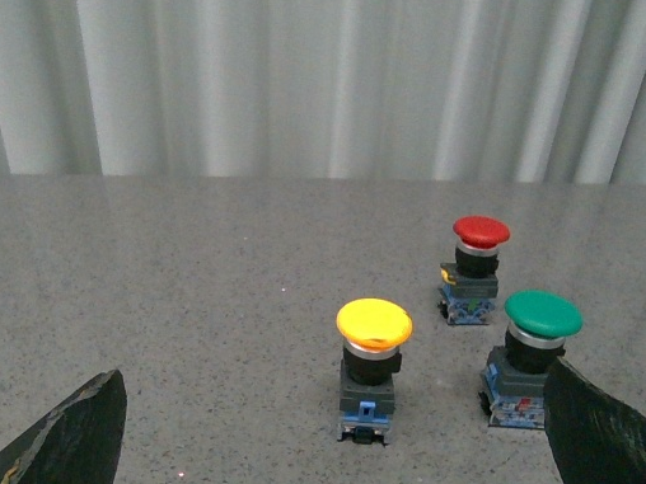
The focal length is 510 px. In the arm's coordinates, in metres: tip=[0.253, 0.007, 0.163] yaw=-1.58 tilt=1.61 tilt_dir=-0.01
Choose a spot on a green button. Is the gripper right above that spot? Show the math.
Green button: pixel (539, 315)
Spot straight below the gripper: below the image
Error right in the image: about 0.129 m
Error up in the image: about 0.144 m
Image right, in the arm's axes = (cos(yaw), sin(yaw)) = (cos(-1.58), sin(-1.58)) = (-0.009, -1.000)
Image up, in the arm's axes = (-sin(yaw), cos(yaw)) = (1.000, -0.009)
Move = error right * image right + error up * image up = 0.129 * (-0.009, -1.000) + 0.144 * (1.000, -0.009) = (0.143, -0.130) m
Goal = tip + move = (0.253, 0.007) + (0.143, -0.130) = (0.396, -0.123) m
Length of the move = sqrt(0.143^2 + (-0.130)^2) = 0.193 m
Lined up (within 0.02 m)? 0.193 >= 0.02, so no
